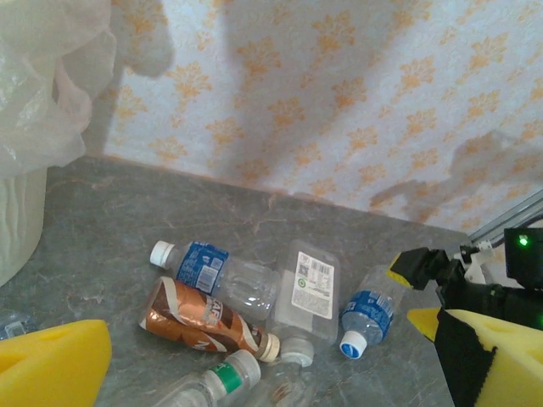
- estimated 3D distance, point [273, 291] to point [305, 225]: 0.21 m
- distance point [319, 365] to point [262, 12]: 0.44 m
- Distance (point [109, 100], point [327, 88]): 0.29 m
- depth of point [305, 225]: 0.60 m
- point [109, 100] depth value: 0.44 m
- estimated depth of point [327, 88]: 0.46 m
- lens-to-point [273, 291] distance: 0.41 m
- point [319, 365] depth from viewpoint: 0.44 m
